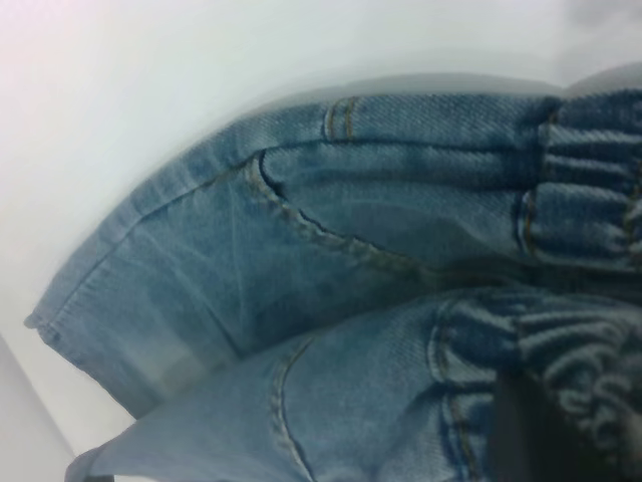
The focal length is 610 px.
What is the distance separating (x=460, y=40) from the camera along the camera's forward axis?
0.14 meters

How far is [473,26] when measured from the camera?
132mm

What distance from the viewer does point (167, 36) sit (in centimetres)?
18.0

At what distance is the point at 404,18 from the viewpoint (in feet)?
0.46

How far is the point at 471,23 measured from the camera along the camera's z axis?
0.434 ft

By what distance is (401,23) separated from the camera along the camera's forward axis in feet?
0.46

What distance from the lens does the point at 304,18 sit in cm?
15.2

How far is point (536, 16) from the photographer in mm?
125

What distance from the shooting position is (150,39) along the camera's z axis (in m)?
0.18
